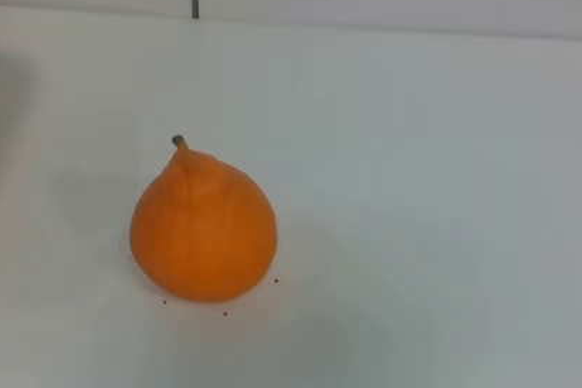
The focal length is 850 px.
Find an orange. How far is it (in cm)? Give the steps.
Pixel: (205, 228)
Opposite edges: (142, 195), (268, 269)
Size in pixels = sqrt((268 - 142)^2 + (269 - 195)^2) = 146 px
Physical size: about 8.1 cm
Distance = focal length * physical size / size in pixels = 850 * 8.1 / 146 = 47.2 cm
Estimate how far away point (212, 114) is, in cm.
61.6
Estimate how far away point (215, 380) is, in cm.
45.8
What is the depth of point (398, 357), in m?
0.464
